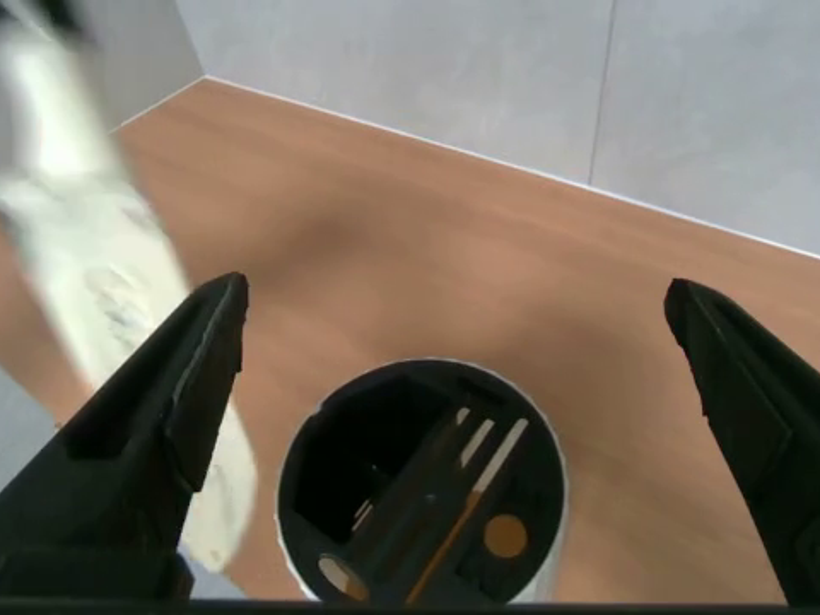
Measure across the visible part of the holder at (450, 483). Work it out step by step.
Physical span ~ 13.9 cm
Endpoints: (282, 483), (564, 483)
Span in pixels = 564 - 282 = 282 px
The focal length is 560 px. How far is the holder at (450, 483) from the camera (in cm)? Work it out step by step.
Depth = focal length * physical span / span in pixels = 560 * 13.9 / 282 = 27.6 cm
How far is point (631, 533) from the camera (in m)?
0.437
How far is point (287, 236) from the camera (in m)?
0.748
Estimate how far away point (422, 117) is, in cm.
83.4
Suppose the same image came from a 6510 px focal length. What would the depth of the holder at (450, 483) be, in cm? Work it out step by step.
Depth = focal length * physical span / span in pixels = 6510 * 13.9 / 282 = 320.9 cm
